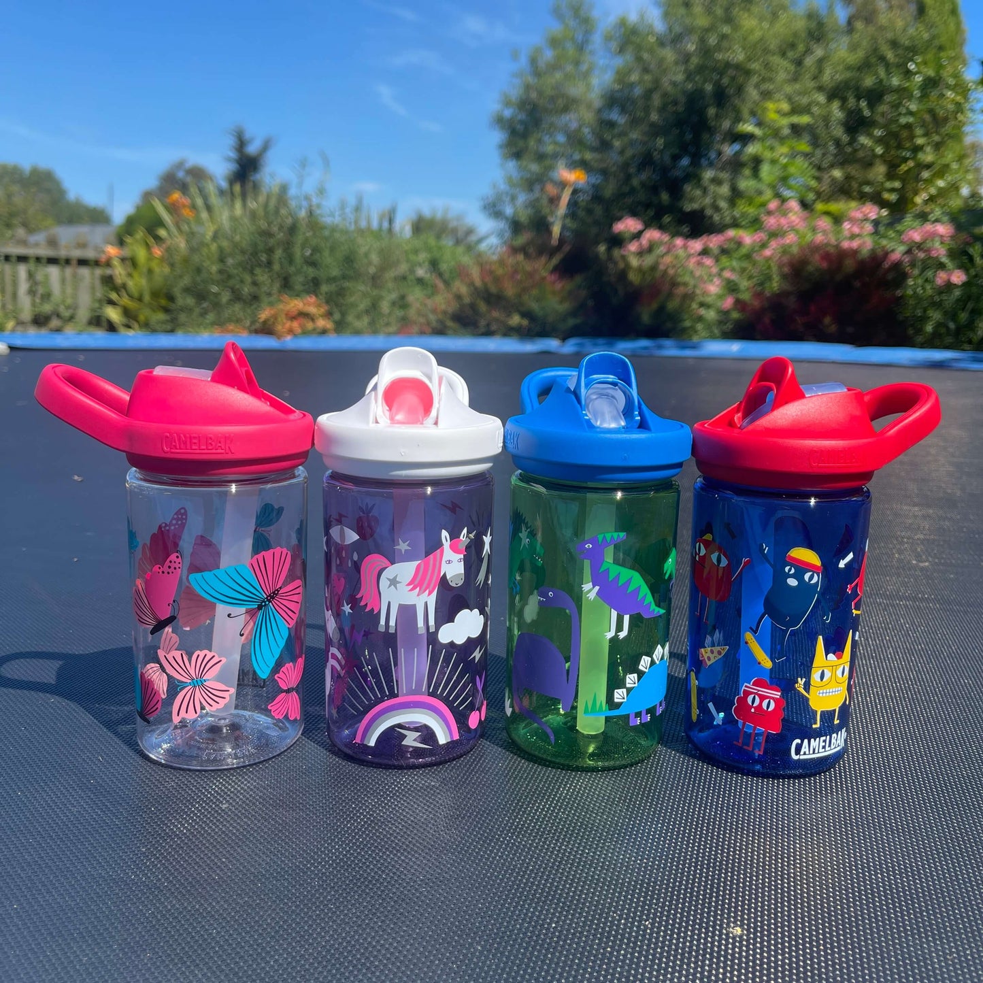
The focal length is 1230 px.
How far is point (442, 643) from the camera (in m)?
0.495
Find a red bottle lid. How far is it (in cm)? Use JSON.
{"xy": [184, 418], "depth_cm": 46.3}
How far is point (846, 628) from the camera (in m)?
0.495
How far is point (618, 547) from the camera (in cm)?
48.7
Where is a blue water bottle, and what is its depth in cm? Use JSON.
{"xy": [786, 564], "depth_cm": 48.6}
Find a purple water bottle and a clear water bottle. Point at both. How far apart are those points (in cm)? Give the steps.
Purple water bottle: pixel (407, 563), depth ≈ 48.2 cm
Clear water bottle: pixel (207, 552), depth ≈ 49.7 cm
Gap in the image plane ≈ 8.2 cm
Depth gap = 49.7 - 48.2 = 1.5 cm
Distance = √(gap in the image plane² + depth gap²) = √(8.2² + 1.5²) = 8.3 cm
